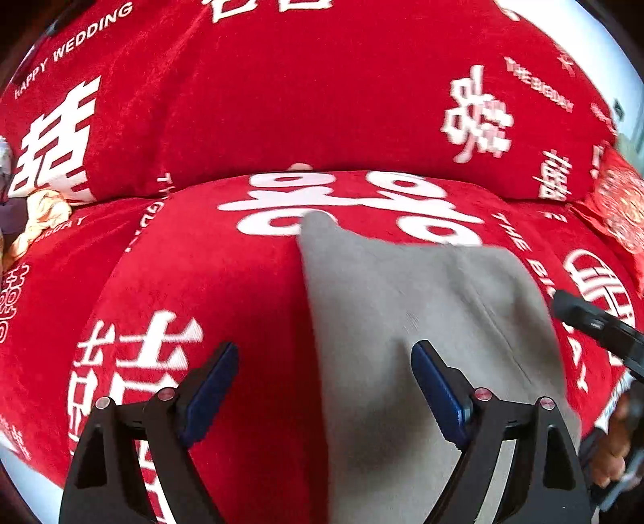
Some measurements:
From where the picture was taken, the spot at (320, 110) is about 31.3 centimetres away.
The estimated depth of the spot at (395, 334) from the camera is 13.4 centimetres.
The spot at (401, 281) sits 16.9 centimetres from the camera.
